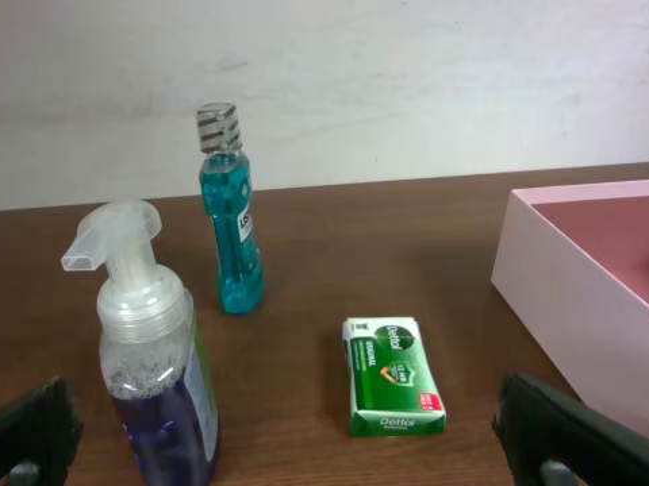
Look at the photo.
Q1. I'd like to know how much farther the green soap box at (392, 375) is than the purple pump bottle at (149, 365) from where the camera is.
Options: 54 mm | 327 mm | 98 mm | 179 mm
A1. 98 mm

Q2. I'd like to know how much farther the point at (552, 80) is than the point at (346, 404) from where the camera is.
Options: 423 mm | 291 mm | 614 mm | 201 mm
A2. 291 mm

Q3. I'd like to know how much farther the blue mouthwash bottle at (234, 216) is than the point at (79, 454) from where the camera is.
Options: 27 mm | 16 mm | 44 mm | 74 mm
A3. 74 mm

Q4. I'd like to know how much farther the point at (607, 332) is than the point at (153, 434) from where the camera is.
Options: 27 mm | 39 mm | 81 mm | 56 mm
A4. 81 mm

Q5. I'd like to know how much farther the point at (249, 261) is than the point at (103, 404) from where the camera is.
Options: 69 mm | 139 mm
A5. 69 mm

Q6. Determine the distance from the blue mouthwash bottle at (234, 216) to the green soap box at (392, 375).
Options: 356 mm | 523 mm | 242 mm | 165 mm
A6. 165 mm

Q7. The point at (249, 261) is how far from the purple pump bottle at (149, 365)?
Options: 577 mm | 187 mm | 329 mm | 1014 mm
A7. 187 mm

